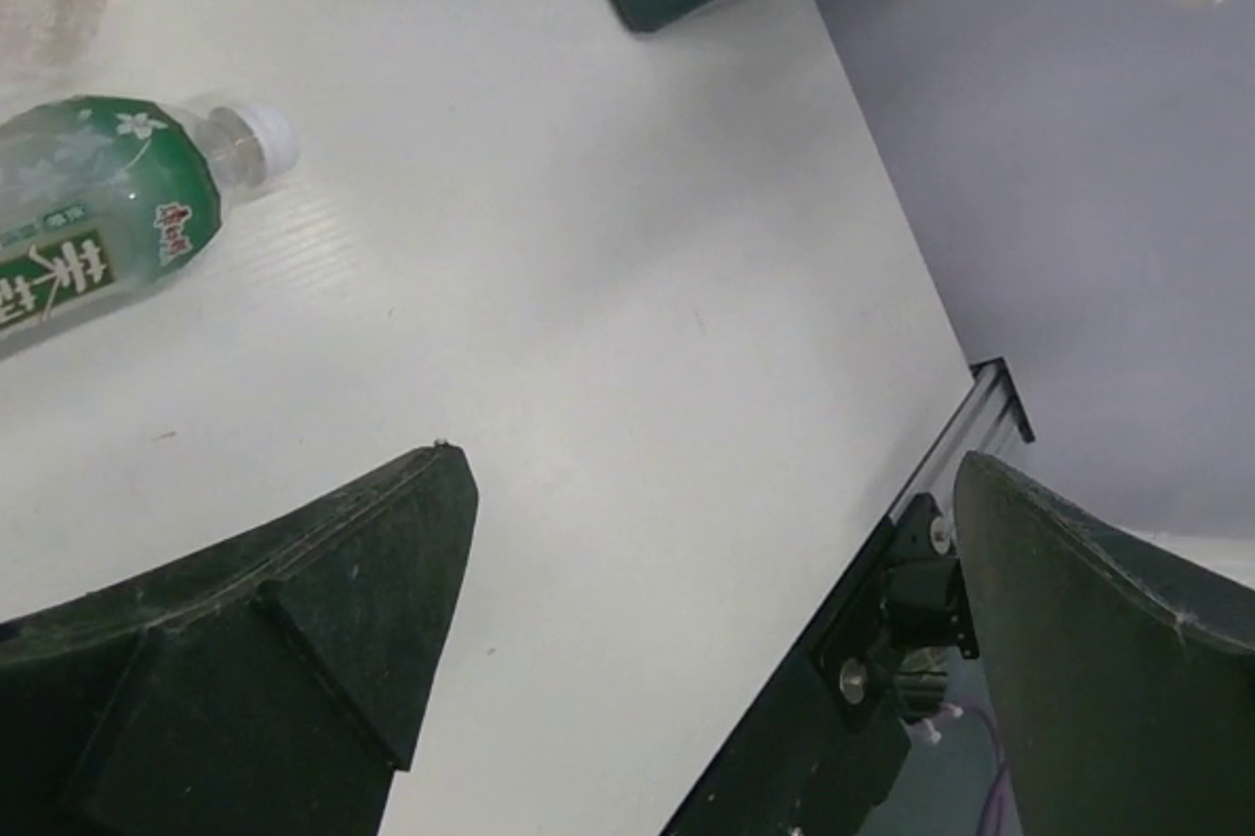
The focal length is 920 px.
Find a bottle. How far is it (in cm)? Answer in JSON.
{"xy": [41, 217], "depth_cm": 27.1}
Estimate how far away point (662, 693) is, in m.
0.50
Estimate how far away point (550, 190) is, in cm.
50.7
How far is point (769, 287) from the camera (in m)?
0.64
